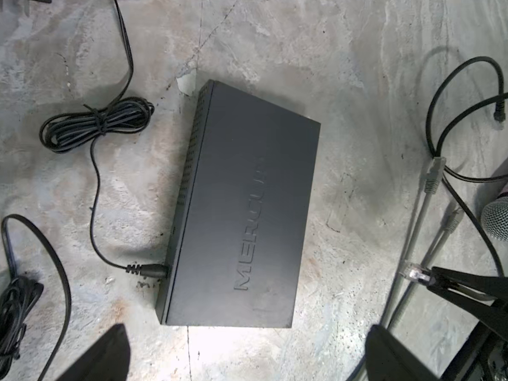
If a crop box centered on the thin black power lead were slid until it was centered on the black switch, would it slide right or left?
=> right
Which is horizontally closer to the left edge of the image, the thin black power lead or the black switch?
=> the thin black power lead
